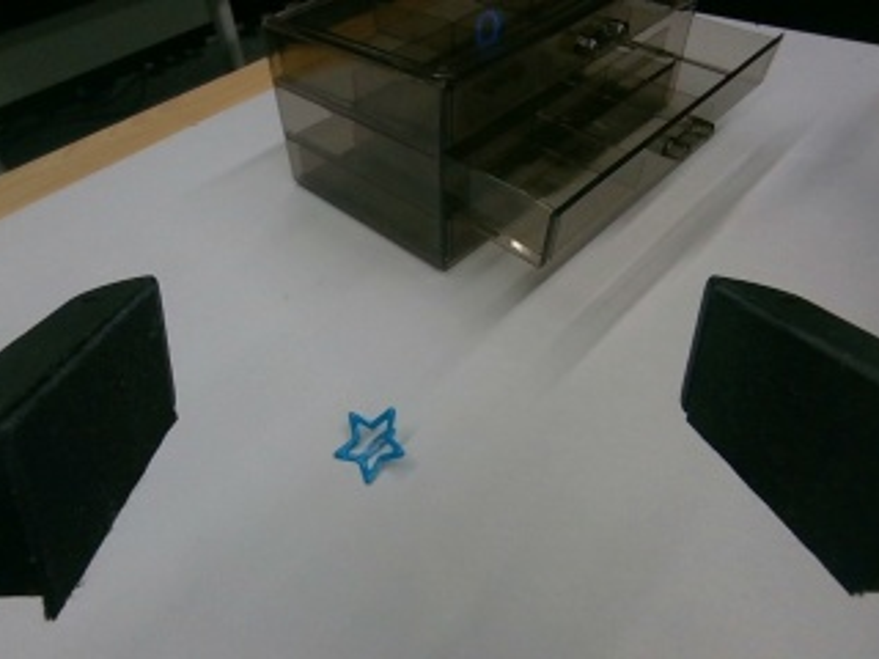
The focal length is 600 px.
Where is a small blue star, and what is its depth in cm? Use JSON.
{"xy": [372, 443], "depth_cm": 25.5}
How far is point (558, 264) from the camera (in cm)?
32.3
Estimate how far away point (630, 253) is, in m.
0.32
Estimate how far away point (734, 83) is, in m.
0.33
